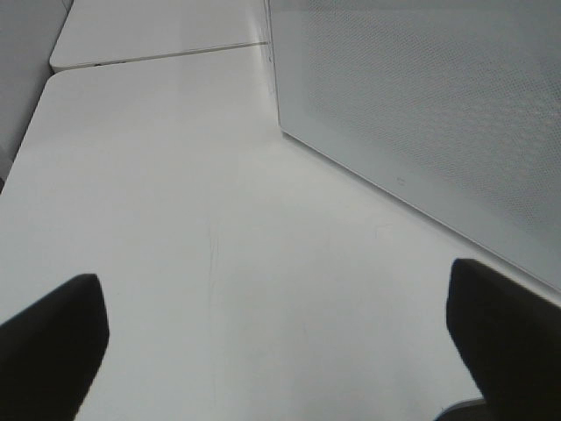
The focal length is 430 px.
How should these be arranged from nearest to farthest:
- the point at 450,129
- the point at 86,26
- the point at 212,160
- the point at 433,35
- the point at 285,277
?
1. the point at 433,35
2. the point at 450,129
3. the point at 285,277
4. the point at 212,160
5. the point at 86,26

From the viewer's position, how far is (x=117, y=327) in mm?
399

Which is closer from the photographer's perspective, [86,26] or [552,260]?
[552,260]

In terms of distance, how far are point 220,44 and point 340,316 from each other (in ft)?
1.680

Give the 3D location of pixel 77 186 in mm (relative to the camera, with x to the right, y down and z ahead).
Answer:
(-245, -6, 529)

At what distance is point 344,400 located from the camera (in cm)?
34.0

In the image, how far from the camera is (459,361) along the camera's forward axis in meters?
0.352

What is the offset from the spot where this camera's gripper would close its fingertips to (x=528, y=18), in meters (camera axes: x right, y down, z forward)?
(0.151, -0.136, 0.144)

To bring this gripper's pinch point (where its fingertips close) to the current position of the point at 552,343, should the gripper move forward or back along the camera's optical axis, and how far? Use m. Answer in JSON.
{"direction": "back", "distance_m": 0.041}

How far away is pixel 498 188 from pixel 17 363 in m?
0.360

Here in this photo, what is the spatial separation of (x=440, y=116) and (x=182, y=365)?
299 millimetres

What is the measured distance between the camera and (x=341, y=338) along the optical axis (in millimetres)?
373

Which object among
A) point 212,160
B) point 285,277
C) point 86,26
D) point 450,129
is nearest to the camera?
point 450,129

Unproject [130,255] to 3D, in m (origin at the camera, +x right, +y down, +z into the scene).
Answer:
(-0.155, 0.067, 0.452)

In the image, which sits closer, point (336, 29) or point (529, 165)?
point (529, 165)

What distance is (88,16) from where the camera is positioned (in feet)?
2.736

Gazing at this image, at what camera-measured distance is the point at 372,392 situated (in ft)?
1.121

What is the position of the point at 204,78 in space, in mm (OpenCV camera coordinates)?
(-113, -172, 661)

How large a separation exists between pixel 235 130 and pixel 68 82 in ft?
1.011

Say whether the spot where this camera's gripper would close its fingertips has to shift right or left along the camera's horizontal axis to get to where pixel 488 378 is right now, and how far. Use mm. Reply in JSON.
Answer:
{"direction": "right", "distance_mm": 50}

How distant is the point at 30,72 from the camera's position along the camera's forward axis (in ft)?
2.192

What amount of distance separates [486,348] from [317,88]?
0.376 meters

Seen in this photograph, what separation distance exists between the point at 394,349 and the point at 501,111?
0.674ft

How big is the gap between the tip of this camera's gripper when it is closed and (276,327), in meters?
0.279

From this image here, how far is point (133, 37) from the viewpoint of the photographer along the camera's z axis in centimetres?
76.4

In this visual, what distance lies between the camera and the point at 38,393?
0.293 feet
